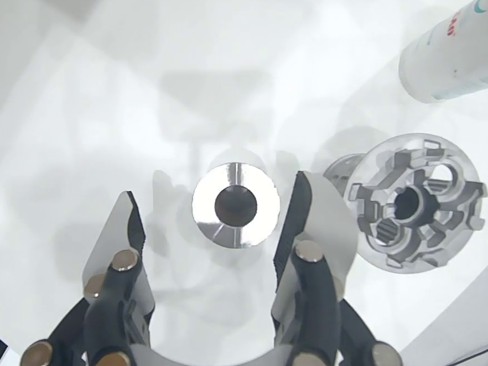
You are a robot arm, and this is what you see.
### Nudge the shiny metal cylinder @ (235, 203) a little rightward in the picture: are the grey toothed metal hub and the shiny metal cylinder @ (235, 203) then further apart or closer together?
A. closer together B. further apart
A

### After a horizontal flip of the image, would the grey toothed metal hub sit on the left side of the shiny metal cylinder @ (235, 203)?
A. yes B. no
A

